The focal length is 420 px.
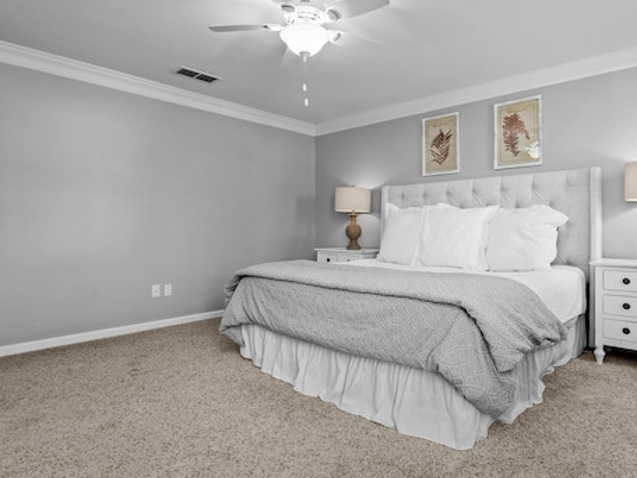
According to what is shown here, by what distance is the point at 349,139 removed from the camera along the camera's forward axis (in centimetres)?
507

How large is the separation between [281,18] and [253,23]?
20 centimetres

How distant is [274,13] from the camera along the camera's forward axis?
2.59 meters

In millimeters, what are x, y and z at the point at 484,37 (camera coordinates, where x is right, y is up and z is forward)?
(1180, 1436, 2811)

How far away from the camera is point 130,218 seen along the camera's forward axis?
3.95 m

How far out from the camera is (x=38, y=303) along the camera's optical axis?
3.50 meters

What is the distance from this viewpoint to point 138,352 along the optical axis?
11.0 ft

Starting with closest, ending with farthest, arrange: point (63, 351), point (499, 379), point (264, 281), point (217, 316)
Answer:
point (499, 379), point (264, 281), point (63, 351), point (217, 316)

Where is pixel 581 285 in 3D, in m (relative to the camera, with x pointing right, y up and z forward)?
(1.93, -0.34, 2.95)

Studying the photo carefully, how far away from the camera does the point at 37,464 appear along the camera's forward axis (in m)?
1.84

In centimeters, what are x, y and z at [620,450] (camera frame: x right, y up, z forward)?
(131, -91, 176)

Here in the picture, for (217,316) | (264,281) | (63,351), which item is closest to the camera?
(264,281)

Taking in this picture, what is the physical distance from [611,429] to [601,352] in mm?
1091

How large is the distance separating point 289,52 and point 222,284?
257 centimetres

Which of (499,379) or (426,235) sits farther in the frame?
(426,235)

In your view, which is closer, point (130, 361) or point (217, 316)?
point (130, 361)

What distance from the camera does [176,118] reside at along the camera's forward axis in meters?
4.23

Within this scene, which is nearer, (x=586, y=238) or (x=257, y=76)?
(x=586, y=238)

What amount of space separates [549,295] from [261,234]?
10.7 feet

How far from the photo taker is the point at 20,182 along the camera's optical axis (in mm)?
3365

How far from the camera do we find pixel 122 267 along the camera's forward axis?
12.9ft

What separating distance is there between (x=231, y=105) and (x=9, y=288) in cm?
260

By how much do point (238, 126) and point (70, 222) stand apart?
1.95 meters
